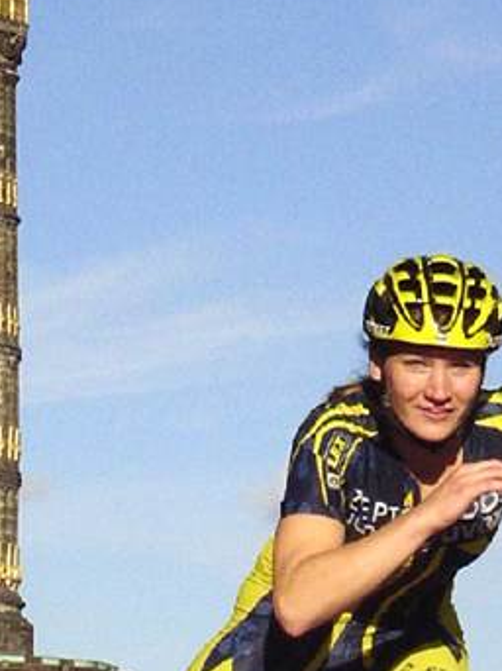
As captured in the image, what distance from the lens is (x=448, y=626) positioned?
10036 mm

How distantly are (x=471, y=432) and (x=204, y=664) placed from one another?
0.99 m

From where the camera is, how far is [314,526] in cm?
944

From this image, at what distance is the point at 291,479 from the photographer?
9659 mm

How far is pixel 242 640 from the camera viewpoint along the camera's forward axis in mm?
9886

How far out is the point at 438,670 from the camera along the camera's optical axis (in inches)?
390

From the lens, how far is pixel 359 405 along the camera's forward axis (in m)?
9.79

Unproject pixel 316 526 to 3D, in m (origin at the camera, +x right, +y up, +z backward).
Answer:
(0.18, -0.51, -9.44)

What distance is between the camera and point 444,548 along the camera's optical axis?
964 cm

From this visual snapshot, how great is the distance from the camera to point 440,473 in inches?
385

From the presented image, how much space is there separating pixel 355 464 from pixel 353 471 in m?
0.03

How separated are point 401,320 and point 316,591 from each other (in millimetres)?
848

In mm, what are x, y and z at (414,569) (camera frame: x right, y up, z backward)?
(452, -647, -9712)

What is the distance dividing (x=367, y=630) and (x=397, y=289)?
38.5 inches

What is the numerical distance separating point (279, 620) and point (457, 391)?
85 cm

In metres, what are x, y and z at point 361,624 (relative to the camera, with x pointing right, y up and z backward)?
(0.31, -0.81, -9.85)

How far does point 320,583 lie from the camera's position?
9.19 m

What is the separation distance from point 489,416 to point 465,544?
47cm
